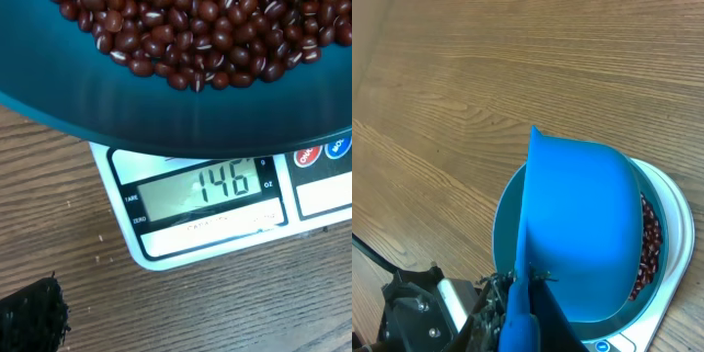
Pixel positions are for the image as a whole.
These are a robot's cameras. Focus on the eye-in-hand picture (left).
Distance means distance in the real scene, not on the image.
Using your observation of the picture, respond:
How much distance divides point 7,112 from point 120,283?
0.099 metres

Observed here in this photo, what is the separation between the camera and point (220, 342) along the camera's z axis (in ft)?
0.613

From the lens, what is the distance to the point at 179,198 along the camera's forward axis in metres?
0.161

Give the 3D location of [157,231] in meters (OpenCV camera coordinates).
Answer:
(-0.008, 0.025, 0.166)

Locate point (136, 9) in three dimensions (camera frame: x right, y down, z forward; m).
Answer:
(-0.012, -0.055, 0.121)

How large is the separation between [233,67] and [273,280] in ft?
0.369

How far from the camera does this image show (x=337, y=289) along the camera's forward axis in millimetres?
176

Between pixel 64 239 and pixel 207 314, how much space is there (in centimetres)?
8.2

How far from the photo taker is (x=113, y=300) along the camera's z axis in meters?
0.190

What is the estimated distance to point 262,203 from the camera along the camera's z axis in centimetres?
15.8

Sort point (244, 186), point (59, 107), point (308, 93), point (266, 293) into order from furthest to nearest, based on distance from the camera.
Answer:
1. point (266, 293)
2. point (244, 186)
3. point (308, 93)
4. point (59, 107)

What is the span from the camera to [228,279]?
0.597 feet

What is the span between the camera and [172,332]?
0.189m

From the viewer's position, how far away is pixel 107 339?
0.636 ft

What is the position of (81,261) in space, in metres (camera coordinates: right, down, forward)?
(-0.046, 0.043, 0.189)

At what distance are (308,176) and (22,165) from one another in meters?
0.136

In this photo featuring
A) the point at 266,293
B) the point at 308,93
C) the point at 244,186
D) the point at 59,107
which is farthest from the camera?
the point at 266,293

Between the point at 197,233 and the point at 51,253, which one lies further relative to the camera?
the point at 51,253

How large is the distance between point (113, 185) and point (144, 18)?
72 mm

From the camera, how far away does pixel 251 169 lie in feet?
0.510

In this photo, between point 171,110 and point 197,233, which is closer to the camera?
point 171,110

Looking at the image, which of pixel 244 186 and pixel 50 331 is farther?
pixel 244 186

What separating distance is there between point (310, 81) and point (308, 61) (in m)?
0.011
